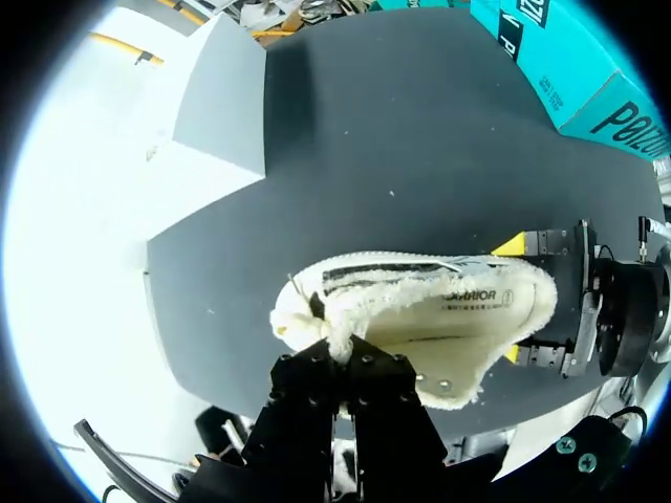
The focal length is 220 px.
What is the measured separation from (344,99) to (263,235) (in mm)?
198

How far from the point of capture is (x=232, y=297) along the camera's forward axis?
0.924 ft

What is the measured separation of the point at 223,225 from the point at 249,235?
5.3 centimetres

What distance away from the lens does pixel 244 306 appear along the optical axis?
275 mm

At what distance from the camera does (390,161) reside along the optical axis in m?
0.21

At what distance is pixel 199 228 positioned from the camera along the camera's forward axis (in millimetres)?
298

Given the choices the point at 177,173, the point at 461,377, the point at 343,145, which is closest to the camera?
the point at 461,377

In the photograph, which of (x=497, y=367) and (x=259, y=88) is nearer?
(x=497, y=367)

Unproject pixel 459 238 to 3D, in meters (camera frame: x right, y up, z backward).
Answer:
(0.114, 0.019, -0.194)

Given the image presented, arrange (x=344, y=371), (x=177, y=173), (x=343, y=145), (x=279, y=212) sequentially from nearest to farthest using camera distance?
(x=344, y=371) → (x=177, y=173) → (x=343, y=145) → (x=279, y=212)

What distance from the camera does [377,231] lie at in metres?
0.22

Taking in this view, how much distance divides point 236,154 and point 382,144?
0.16 m

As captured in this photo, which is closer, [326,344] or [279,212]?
[326,344]

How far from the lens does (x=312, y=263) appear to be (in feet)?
0.79

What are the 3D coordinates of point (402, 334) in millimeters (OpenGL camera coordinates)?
(54, -69, -186)

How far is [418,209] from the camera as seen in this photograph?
205 millimetres

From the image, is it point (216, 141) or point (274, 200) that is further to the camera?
point (274, 200)

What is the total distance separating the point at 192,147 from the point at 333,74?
208mm

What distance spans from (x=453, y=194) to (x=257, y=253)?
23.4cm

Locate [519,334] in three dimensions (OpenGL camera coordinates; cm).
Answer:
(15.6, -6.8, -13.9)

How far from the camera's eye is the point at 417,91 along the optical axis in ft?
0.64

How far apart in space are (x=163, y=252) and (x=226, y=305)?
0.727 ft

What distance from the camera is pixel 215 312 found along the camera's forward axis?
29.6 cm
